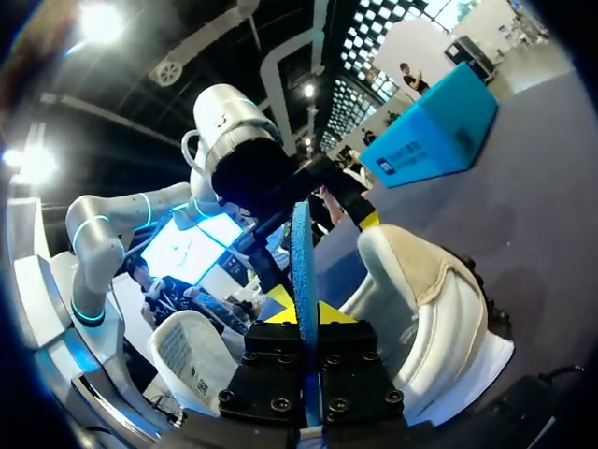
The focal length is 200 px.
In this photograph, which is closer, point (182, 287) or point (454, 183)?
point (454, 183)

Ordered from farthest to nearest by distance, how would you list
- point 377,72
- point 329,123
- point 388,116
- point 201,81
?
point 329,123 > point 388,116 > point 377,72 > point 201,81

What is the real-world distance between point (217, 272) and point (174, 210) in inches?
165.66

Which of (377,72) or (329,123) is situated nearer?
(377,72)

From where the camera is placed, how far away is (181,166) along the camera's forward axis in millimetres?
5063

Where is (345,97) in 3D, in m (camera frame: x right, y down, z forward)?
(1.305, -5.229, 6.445)

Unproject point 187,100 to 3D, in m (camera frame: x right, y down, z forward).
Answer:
(-3.310, -3.429, 3.579)

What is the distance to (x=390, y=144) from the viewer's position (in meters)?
0.395

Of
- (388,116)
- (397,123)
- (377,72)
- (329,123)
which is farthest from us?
(329,123)

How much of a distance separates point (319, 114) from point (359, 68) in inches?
103.34

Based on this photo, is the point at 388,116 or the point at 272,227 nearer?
the point at 272,227

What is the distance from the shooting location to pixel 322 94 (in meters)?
6.659

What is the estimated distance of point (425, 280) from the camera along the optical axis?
0.221ft

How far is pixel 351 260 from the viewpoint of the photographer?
0.416 m

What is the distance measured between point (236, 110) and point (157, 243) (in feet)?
6.530

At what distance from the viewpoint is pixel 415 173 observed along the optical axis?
40.4 centimetres

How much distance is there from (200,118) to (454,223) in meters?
0.391

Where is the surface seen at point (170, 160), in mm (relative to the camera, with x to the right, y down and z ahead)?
(-4272, -2098, 4533)

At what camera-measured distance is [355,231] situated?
55.7cm

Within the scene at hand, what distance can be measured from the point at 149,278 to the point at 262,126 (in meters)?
1.691

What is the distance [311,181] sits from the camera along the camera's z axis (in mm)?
183

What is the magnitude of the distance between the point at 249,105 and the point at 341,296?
0.338 metres

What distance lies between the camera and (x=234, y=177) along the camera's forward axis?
159mm
